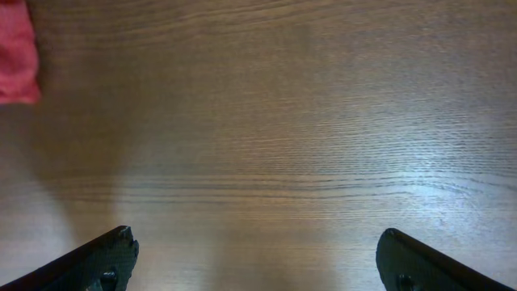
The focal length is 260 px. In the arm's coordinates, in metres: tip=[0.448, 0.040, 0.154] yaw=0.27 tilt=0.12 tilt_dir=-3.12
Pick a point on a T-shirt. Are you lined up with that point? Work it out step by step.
T-shirt: at (16, 56)
Spot straight below the gripper: (277, 114)
Error right in the image: about -0.245 m
Error up in the image: about 0.050 m
Image right, in the arm's axes = (cos(yaw), sin(yaw)) = (cos(0.27), sin(0.27)) = (0.964, 0.267)
Image up, in the arm's axes = (-sin(yaw), cos(yaw)) = (-0.267, 0.964)
Move = error right * image right + error up * image up = -0.245 * (0.964, 0.267) + 0.050 * (-0.267, 0.964) = (-0.250, -0.017) m
New position = tip + move = (0.448, 0.040) + (-0.250, -0.017) = (0.198, 0.023) m
Length of the move = sqrt((-0.250)^2 + (-0.017)^2) = 0.251 m
Lined up (within 0.02 m)? 0.251 >= 0.02, so no
